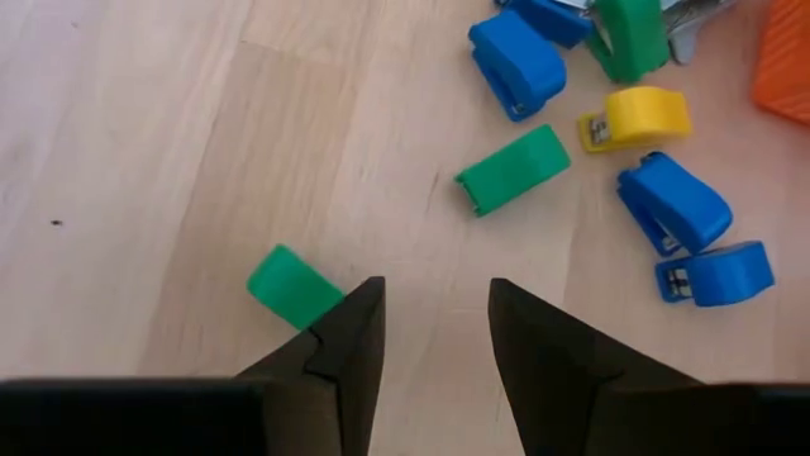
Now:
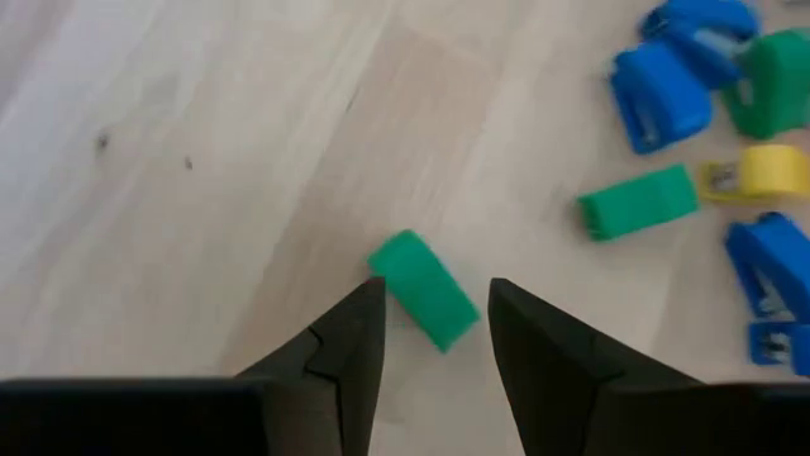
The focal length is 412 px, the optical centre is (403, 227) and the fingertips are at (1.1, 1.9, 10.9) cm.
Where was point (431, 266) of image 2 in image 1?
[304, 276]
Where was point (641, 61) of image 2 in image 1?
[488, 33]
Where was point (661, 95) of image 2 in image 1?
[514, 63]
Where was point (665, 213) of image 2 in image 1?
[536, 176]
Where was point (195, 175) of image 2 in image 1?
[64, 233]
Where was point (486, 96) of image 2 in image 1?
[349, 94]
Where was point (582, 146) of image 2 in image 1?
[455, 124]
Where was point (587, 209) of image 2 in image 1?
[465, 186]
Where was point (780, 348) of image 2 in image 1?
[684, 283]
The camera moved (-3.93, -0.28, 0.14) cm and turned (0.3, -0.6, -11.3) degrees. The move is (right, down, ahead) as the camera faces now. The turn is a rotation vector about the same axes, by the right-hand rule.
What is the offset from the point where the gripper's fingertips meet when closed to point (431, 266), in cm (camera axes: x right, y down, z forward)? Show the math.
Match in image 1: (304, 276)
Lens distortion: small
Corrected for the turn = (304, 276) rotated by (-0.3, 0.6, 11.3) degrees = (301, 258)
Disparity in x = 301 - 431 = -130 px
Pixels from centre = 301 - 403 = -102 px
Depth = (focal length * move right - pixels from centre * move ahead) / disparity = (412 * (-3.93) - (-102) * 0.14) / (-130) = (-1619.16 - (-14.28)) / (-130) = -1604.88 / (-130) = 12.3 cm
Right of the camera = (x - centre x) * depth / focal length = (431 - 403) * 12.3 / 412 = 0.8 cm
Down from the camera = (y - centre y) * depth / focal length = (266 - 227) * 12.3 / 412 = 1.2 cm
Offset = (right, down, depth) - fingertips = (0.8, 1.2, 12.3) - (1.1, 1.9, 10.9) = (-0.3, -0.7, 1.4) cm
Is that point where the fingertips would close? no
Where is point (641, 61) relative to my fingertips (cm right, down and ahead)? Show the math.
Match in image 1: (488, 33)
Lens distortion: small
Corrected for the turn = (488, 33) rotated by (-0.3, 0.6, 11.3) degrees = (528, 56)
Disparity in x = 528 - 641 = -113 px
Pixels from centre = 528 - 403 = 125 px
Depth = (focal length * move right - pixels from centre * move ahead) / disparity = (412 * (-3.93) - 125 * 0.14) / (-113) = (-1619.16 - 17.5) / (-113) = -1636.66 / (-113) = 14.5 cm
Right of the camera = (x - centre x) * depth / focal length = (641 - 403) * 14.5 / 412 = 8.4 cm
Down from the camera = (y - centre y) * depth / focal length = (61 - 227) * 14.5 / 412 = -5.8 cm
Offset = (right, down, depth) - fingertips = (8.4, -5.8, 14.5) - (1.1, 1.9, 10.9) = (7.3, -7.7, 3.6) cm
Is that point where the fingertips would close? no
